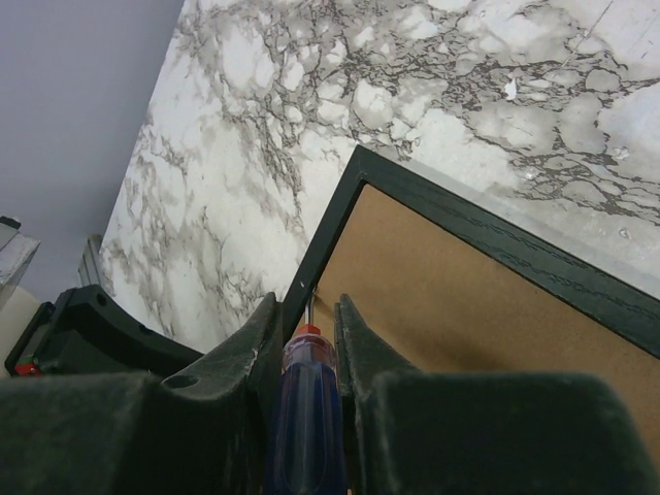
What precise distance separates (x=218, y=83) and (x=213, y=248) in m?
0.165

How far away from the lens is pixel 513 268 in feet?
0.519

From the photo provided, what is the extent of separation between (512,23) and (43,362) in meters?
0.266

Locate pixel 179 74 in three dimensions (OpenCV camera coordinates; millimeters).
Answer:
(-177, -203, 463)

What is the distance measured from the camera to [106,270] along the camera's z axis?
1.845 feet

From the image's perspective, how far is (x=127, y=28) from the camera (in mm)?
509

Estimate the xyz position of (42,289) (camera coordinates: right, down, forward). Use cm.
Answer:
(-46.8, 6.3, 64.3)

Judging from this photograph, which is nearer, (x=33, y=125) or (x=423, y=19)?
(x=423, y=19)

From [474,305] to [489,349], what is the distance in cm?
1.8

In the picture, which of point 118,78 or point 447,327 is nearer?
point 447,327

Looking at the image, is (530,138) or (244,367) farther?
(530,138)

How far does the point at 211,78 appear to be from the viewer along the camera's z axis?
0.400 metres

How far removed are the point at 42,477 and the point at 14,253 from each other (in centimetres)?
18.4

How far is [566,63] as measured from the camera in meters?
0.164

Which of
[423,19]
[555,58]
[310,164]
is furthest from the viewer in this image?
[310,164]

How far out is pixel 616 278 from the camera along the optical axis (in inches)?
5.33

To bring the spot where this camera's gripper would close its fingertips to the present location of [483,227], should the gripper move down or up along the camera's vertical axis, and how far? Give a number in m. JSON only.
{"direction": "up", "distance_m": 0.029}

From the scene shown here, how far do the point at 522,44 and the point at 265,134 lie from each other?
19.6cm

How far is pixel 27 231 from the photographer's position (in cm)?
58.4

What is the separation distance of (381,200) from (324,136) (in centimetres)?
7.7

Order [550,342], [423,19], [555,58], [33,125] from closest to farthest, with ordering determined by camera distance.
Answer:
[550,342]
[555,58]
[423,19]
[33,125]

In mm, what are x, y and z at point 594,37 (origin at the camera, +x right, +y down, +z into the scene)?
(103, -84, 158)

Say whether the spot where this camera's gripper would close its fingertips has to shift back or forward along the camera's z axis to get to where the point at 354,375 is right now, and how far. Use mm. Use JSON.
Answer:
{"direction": "back", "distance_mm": 73}

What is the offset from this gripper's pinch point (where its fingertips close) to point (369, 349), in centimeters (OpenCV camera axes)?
(1.4, 0.3, -5.5)

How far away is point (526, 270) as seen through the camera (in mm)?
154

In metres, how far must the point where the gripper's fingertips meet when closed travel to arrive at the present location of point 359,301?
0.072

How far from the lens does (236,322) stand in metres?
0.311
